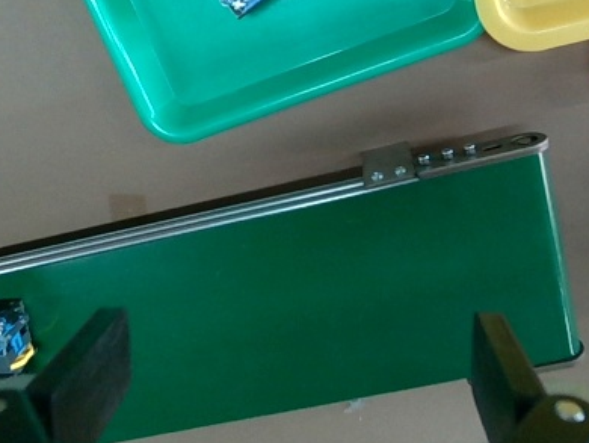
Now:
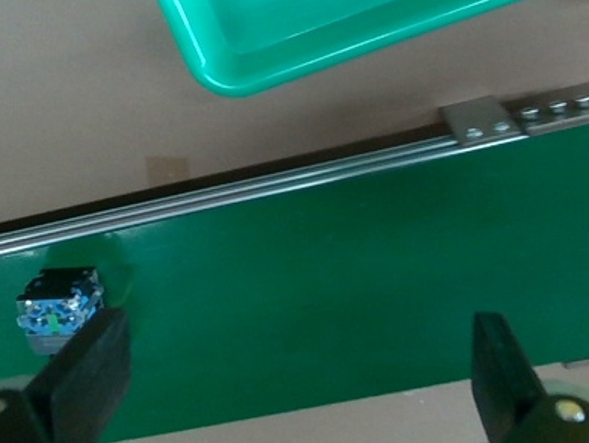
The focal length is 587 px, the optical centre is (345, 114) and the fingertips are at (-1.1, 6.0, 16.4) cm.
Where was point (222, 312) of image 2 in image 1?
[156, 334]
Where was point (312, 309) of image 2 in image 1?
[237, 332]
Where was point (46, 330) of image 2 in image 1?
out of view
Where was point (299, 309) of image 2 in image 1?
[225, 331]
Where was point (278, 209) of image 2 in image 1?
[198, 244]
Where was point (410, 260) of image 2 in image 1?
[324, 287]
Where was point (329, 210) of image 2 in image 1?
[245, 245]
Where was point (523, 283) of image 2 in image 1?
[429, 307]
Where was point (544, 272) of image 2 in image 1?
[447, 298]
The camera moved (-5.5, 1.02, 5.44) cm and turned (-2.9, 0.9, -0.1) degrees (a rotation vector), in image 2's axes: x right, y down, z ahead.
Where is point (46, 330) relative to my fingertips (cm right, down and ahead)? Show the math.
Match in image 1: out of view, so can't triangulate
Depth by eye ≈ 33.3 cm
Right of the camera ≈ -17.2 cm
Down from the camera ≈ 12.4 cm
From the fingertips = (right, down, depth) − fingertips = (-17.2, 12.4, 33.3) − (-1.1, 6.0, 16.4) = (-16.1, 6.4, 16.9) cm
Would closing now pinch that exact spot? no
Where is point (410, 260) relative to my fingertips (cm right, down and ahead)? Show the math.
Match in image 1: (324, 287)
Lens distortion: small
With the camera's turn undone = (324, 287) rotated by (2.9, -0.9, 0.1) degrees = (315, 255)
Parallax in x = 315 − 410 = -95 px
Pixels from centre = 315 − 345 = -30 px
Depth = (focal length × move right − pixels from centre × move ahead) / parallax = (587 × (-5.5) − (-30) × 5.44) / (-95) = (-3228.5 − (-163.2)) / (-95) = -3065.3 / (-95) = 32.3 cm
Right of the camera = (x − centre x) × depth / focal length = (410 − 345) × 32.3 / 587 = 3.6 cm
Down from the camera = (y − centre y) × depth / focal length = (260 − 114) × 32.3 / 587 = 8.0 cm
From the fingertips = (right, down, depth) − fingertips = (3.6, 8.0, 32.3) − (-1.1, 6.0, 16.4) = (4.7, 2.0, 15.9) cm
Would closing now pinch that exact spot? no
